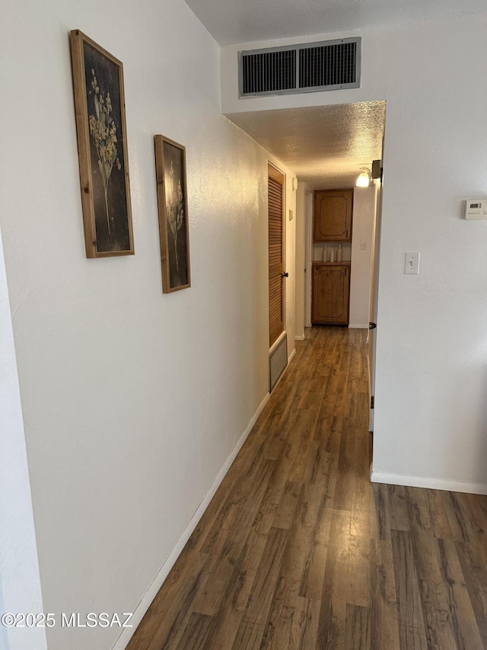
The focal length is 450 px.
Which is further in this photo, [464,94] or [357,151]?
[357,151]

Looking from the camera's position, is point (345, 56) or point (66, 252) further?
point (345, 56)

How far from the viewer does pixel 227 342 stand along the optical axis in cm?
271

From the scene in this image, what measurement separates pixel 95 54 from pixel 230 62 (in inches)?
54.8

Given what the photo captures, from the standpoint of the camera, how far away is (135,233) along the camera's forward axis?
61.8 inches

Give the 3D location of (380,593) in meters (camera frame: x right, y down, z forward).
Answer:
(0.54, 1.07, 1.79)

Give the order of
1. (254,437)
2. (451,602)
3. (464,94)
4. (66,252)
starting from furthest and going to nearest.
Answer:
(254,437) → (464,94) → (451,602) → (66,252)

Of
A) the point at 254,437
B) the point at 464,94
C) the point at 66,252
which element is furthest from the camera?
the point at 254,437

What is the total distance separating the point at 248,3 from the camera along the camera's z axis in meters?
1.97

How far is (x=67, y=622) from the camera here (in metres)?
1.23

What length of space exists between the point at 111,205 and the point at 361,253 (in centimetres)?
572

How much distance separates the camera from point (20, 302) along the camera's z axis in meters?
1.04

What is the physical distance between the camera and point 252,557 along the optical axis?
2.01m

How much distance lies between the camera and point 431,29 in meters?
2.17

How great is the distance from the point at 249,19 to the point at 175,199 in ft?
3.30

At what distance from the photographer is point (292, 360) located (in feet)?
16.8

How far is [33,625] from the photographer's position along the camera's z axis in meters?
1.00

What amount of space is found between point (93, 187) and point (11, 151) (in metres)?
0.28

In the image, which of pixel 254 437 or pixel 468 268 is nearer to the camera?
pixel 468 268

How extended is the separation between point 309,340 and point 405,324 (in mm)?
3690

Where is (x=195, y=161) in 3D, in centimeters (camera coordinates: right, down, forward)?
(-23, -77, 213)

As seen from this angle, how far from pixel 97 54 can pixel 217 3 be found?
39.4 inches

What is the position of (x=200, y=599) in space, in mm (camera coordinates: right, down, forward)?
(-170, 1085, 1782)
